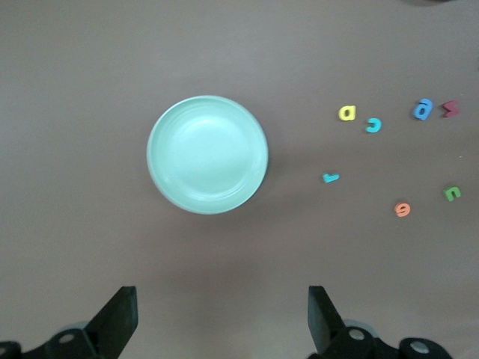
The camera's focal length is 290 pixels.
In the wrist view, how should the gripper be shifted to sit in line with the green plate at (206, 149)?
Left 5.0 centimeters, up 8.9 centimeters.
How much more forward travel do the fingers need to be level with the green plate?
About 34.1 centimeters.
